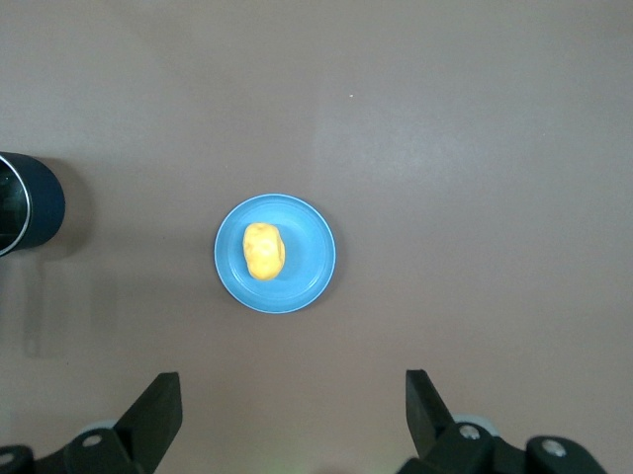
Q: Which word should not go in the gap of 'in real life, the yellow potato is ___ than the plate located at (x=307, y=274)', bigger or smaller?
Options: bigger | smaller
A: bigger
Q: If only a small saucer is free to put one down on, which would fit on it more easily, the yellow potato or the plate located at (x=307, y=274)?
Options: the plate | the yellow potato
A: the yellow potato
